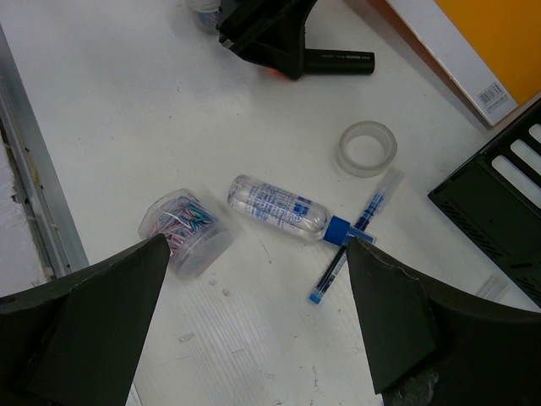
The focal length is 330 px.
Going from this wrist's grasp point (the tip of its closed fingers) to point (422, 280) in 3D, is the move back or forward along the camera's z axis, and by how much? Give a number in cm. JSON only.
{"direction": "back", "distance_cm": 5.4}

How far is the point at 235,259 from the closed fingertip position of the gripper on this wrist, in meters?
0.159

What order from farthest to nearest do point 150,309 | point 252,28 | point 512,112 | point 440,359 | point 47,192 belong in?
point 47,192 → point 512,112 → point 252,28 → point 150,309 → point 440,359

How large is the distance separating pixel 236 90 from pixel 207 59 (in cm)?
5.3

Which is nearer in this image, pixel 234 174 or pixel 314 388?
pixel 314 388

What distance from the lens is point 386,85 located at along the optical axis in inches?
12.95

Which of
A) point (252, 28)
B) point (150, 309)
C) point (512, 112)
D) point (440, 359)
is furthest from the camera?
point (512, 112)

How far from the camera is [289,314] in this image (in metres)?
0.286

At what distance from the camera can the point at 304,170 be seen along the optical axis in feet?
1.039

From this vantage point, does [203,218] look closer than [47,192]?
Yes

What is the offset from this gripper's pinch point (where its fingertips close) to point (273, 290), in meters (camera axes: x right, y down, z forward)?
(0.009, 0.056, 0.143)

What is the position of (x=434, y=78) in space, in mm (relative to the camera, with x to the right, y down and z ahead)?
(162, -129, 325)

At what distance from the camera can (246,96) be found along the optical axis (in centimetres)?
34.3

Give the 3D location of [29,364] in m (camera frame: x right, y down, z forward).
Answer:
(-0.048, 0.031, 0.065)

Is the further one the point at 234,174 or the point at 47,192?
the point at 47,192

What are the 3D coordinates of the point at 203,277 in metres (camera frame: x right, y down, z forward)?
(-0.062, 0.064, 0.302)

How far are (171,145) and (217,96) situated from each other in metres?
0.070

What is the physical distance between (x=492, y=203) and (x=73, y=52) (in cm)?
45.1

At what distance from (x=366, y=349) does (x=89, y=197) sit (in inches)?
12.26

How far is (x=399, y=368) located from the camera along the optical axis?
0.093 metres

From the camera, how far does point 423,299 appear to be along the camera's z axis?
81 millimetres

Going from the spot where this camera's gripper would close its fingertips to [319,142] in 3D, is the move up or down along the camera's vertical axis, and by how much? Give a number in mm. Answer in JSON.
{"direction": "up", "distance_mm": 80}

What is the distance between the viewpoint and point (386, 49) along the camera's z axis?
0.339m

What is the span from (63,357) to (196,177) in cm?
26.1

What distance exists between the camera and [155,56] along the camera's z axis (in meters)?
0.368

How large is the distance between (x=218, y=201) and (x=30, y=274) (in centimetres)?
19.6

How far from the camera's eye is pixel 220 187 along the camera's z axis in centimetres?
32.2
